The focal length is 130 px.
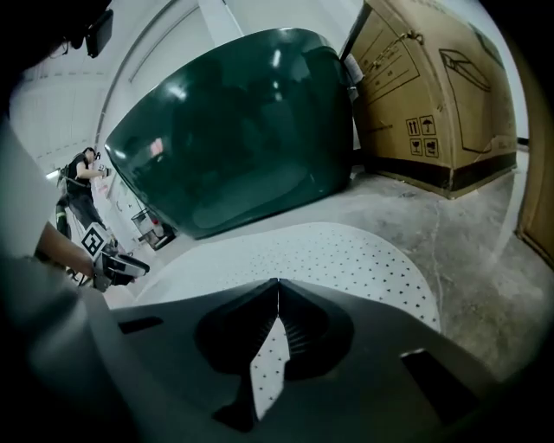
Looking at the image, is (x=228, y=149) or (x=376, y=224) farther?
(x=228, y=149)

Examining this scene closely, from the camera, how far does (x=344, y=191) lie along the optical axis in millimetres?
430

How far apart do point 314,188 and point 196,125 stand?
15.64 inches

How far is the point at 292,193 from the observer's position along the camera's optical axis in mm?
414

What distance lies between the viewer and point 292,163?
36.4 centimetres

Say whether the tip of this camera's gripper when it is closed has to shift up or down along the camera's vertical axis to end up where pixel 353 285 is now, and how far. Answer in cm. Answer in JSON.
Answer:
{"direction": "down", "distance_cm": 3.3}

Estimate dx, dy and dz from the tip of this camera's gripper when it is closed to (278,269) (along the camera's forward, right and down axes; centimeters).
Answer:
(11.4, 0.8, 3.8)

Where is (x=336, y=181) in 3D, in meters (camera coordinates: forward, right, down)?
(0.407, 0.194, -0.121)

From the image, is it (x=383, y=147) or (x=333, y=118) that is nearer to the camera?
(x=333, y=118)

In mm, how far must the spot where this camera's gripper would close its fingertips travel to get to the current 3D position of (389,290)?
139

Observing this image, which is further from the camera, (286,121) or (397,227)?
(286,121)

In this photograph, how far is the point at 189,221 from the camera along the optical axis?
0.463m

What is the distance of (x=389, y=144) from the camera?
32.6cm

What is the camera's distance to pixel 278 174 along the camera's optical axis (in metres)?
0.379

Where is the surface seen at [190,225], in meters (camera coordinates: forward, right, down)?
(0.477, -0.357, 0.032)

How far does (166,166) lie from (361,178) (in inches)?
28.90

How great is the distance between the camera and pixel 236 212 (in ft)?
1.465

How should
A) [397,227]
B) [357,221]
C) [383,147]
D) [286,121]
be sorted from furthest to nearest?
[383,147]
[286,121]
[357,221]
[397,227]

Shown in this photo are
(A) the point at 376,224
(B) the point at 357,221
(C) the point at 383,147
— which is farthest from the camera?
(C) the point at 383,147

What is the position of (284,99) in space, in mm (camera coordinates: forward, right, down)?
(268, 17, -304)

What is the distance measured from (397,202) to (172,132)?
63.4 centimetres

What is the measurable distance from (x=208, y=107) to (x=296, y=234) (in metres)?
0.406

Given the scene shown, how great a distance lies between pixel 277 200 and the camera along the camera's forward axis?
425 millimetres

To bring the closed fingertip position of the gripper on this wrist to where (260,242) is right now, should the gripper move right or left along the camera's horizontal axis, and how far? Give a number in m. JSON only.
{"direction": "left", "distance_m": 0.036}

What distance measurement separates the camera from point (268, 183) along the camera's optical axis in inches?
15.53

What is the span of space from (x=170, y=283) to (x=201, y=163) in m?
0.363

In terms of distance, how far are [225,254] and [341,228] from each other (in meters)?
0.295
